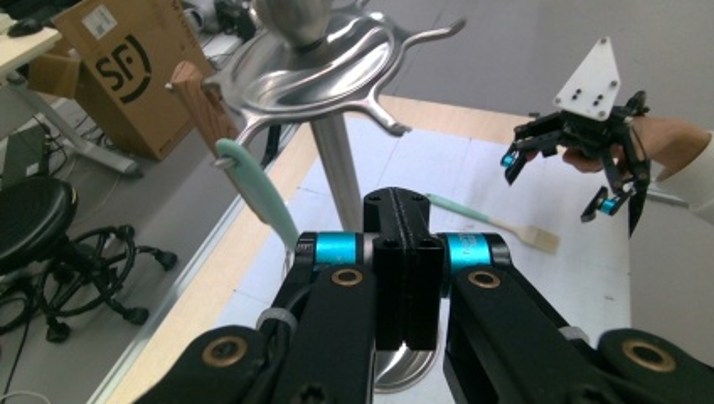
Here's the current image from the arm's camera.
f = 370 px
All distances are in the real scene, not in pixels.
How far are the point at (10, 283) and the point at (487, 155) from each other? Roughly is fine. -> Approximately 1.7 m.
Which is the more distant of the point at (595, 152) and the black stool near (42, 244)? -> The black stool near (42, 244).
Say the depth of the point at (487, 155). Roughly is fine. -> Approximately 0.6 m.
Between the black stool near (42, 244) and the point at (135, 49), how far is it? Roughly is fine. -> Approximately 0.9 m.
Please report how much more distance separates the camera from the point at (416, 64) than from the point at (135, 49). Roughly is fine. -> Approximately 0.4 m.
Is the point at (570, 69) set back farther from the camera than the point at (10, 283)? -> Yes.
Estimate how far the point at (570, 69) lies from the point at (416, 64) in the physical scene. Roughly is fine. -> Approximately 0.7 m.
